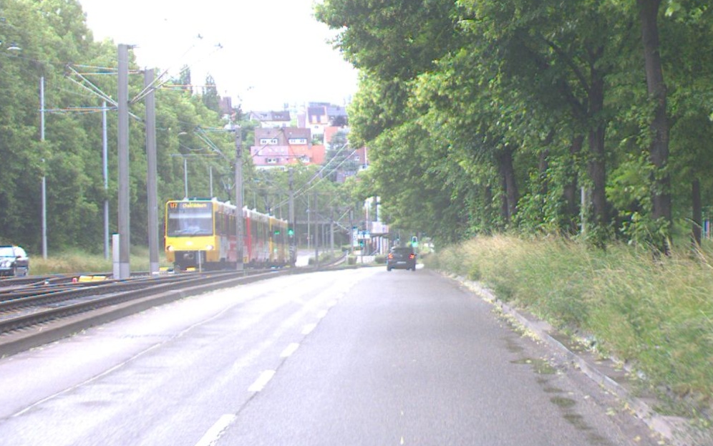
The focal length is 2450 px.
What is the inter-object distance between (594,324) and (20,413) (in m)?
12.7

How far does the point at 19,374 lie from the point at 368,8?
20086mm

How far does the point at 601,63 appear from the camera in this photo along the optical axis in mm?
44285

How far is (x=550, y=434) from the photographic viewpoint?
679 inches

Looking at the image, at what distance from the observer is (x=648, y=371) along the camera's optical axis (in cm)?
2243

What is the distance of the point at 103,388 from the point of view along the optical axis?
21.6 m

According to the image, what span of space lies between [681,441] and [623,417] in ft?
8.34

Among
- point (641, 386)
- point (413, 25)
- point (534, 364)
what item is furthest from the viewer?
point (413, 25)

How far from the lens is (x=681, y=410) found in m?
17.7

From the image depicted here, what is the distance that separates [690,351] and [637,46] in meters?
23.6

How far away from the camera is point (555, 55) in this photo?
43.5 m

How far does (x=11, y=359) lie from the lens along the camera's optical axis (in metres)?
26.2

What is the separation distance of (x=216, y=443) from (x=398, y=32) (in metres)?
28.8

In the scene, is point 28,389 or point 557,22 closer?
point 28,389

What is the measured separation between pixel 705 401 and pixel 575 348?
11009 millimetres

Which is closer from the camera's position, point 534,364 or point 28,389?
point 28,389

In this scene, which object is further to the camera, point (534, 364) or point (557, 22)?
point (557, 22)

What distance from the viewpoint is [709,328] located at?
18.8m

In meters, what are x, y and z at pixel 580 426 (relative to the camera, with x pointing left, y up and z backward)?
(-1.65, -1.49, -18.08)

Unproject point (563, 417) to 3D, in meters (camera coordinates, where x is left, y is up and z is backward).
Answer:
(-1.58, -1.48, -18.69)

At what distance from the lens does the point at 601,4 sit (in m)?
37.2

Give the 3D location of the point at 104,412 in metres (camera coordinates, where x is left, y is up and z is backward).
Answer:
(1.95, -1.45, -19.00)

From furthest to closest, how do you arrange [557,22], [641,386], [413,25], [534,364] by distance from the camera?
1. [413,25]
2. [557,22]
3. [534,364]
4. [641,386]
